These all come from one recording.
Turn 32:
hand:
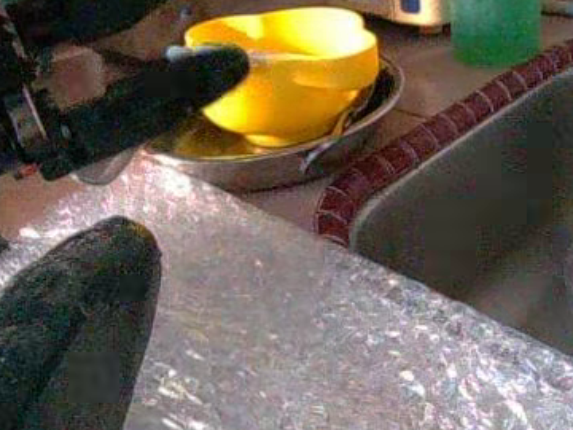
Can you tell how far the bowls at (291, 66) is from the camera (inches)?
Roughly 13 inches.

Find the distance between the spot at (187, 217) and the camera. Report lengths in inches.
Roughly 12 inches.

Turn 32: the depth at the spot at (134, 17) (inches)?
Roughly 11 inches.

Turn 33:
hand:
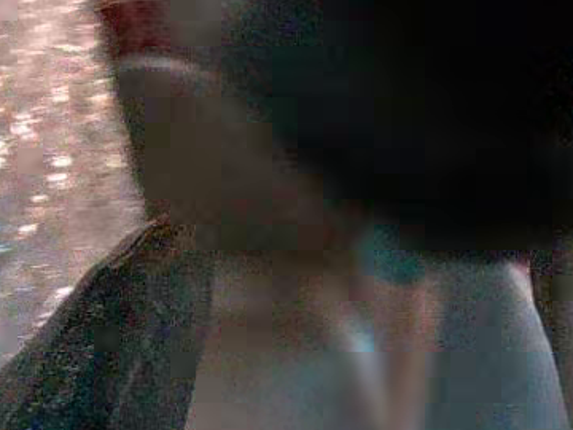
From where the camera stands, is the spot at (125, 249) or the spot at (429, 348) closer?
The spot at (125, 249).

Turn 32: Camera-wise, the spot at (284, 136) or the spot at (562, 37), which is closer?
The spot at (284, 136).

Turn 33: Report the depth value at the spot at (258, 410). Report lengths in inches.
Roughly 15 inches.

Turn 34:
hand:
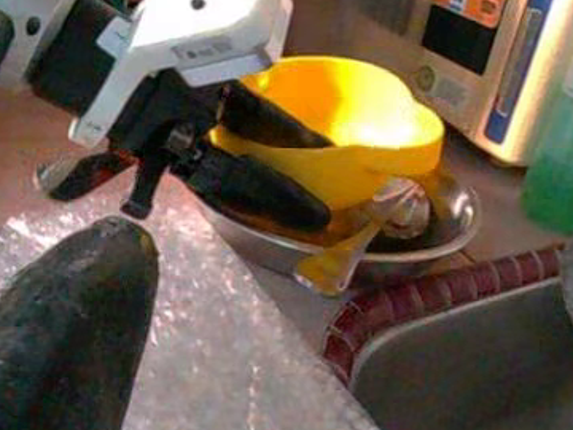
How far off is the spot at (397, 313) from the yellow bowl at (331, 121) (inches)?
Roughly 5 inches.

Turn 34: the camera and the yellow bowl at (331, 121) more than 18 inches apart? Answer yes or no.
No.

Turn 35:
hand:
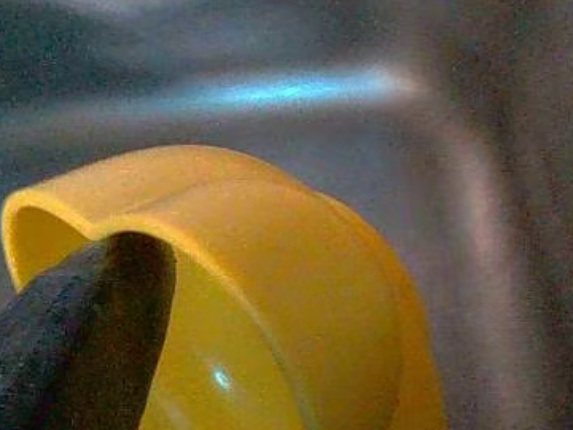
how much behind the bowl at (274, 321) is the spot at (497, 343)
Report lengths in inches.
Roughly 6 inches.

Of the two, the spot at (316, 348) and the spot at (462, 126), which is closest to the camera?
The spot at (316, 348).

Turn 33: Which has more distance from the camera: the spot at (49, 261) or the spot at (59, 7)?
The spot at (59, 7).

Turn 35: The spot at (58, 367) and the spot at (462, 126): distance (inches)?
Roughly 11 inches.

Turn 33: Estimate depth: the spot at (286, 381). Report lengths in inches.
Roughly 16 inches.

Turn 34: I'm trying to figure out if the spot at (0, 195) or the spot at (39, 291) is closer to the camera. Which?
The spot at (39, 291).

